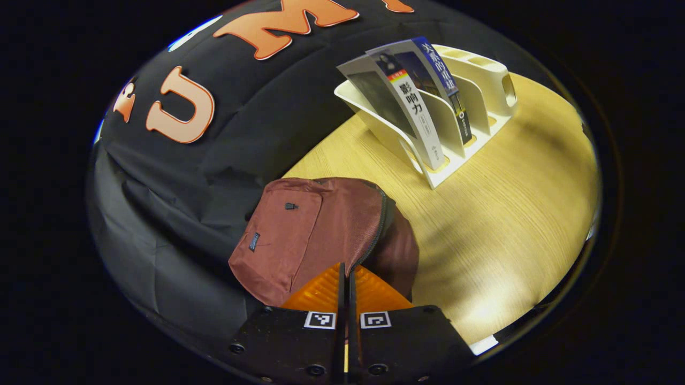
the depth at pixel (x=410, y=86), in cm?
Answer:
15.6 cm
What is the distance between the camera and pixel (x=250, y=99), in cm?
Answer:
38.2 cm
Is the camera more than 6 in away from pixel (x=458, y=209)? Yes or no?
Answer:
yes
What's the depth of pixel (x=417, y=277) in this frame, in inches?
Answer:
8.7 in
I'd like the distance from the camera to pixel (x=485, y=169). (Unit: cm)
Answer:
21.7 cm
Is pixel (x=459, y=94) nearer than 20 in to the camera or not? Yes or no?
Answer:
yes
